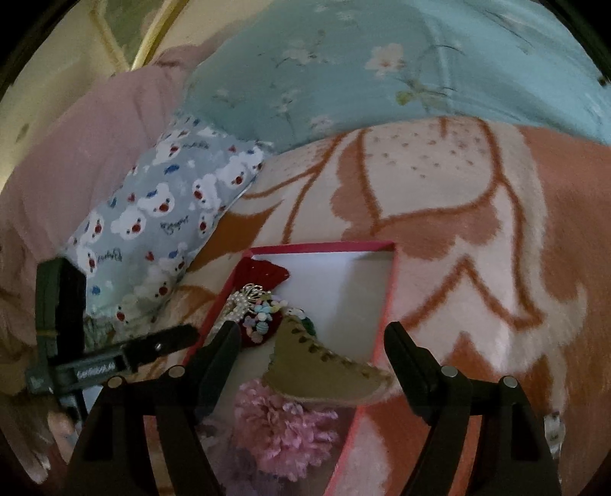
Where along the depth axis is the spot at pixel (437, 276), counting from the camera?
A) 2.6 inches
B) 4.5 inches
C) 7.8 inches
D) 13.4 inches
C
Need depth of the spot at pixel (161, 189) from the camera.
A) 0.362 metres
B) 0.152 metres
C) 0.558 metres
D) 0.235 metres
A
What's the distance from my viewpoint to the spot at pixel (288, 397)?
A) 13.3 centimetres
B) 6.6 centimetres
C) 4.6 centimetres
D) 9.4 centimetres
A
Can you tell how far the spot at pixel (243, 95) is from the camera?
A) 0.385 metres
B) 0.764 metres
A
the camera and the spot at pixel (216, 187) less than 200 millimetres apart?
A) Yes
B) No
B
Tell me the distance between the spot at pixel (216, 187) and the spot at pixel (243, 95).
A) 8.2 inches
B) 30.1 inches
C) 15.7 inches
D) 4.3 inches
A
